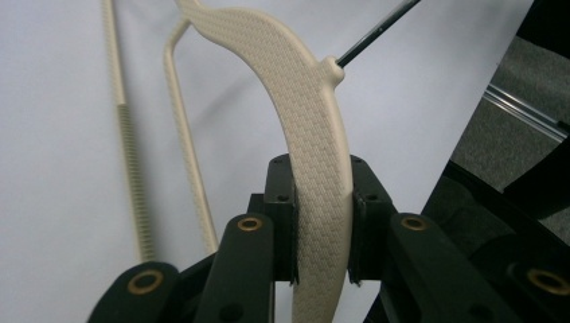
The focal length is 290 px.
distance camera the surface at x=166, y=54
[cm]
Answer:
19.5 centimetres
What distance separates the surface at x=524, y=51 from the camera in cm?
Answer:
113.0 centimetres
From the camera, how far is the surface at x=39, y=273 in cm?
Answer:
13.6 centimetres
